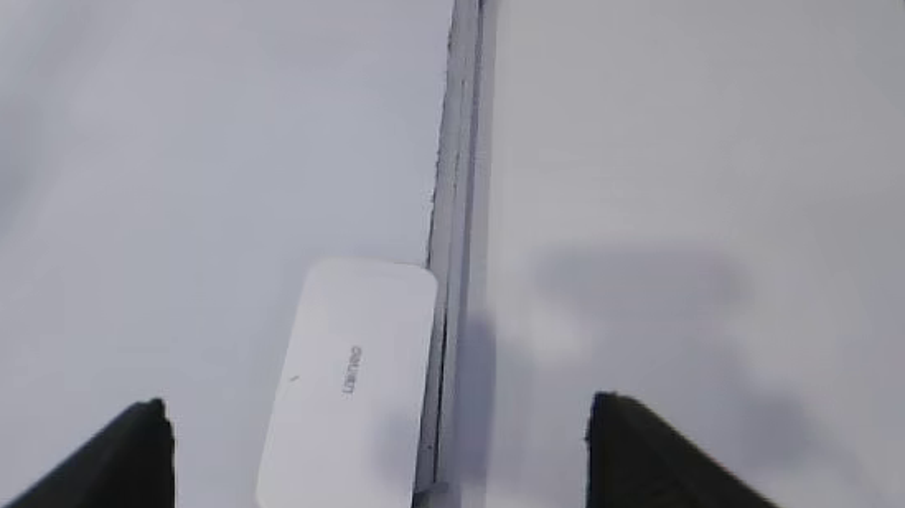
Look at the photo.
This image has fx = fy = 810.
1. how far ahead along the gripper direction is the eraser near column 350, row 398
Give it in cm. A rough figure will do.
18 centimeters
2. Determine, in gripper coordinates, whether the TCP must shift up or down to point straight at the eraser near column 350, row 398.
down
